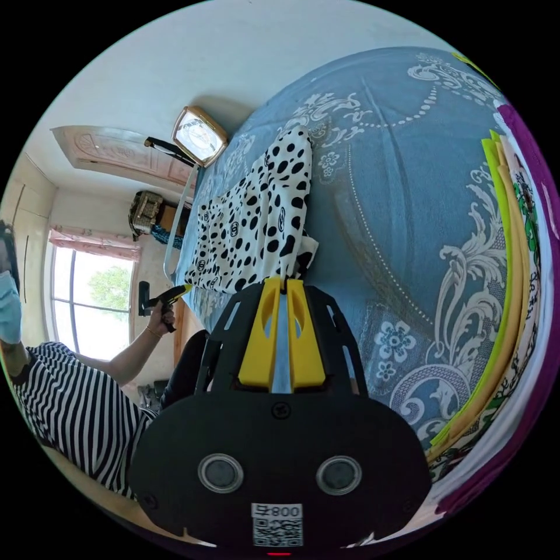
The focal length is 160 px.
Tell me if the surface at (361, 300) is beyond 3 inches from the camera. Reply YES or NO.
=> YES
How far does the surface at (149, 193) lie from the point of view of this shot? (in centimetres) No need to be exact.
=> 164 centimetres
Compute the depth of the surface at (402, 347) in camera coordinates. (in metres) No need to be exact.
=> 0.13 metres
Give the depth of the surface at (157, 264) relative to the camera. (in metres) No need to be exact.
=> 2.63 metres
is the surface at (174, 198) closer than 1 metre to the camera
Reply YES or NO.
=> NO
